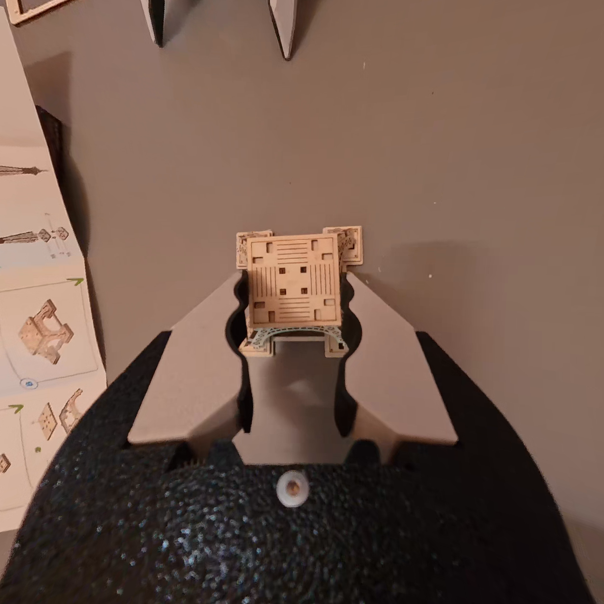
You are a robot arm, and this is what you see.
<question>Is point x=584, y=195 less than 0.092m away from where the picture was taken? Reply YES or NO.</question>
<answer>NO</answer>
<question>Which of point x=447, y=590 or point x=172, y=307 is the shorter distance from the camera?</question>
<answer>point x=447, y=590</answer>
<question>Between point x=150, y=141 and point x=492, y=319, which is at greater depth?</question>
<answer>point x=150, y=141</answer>
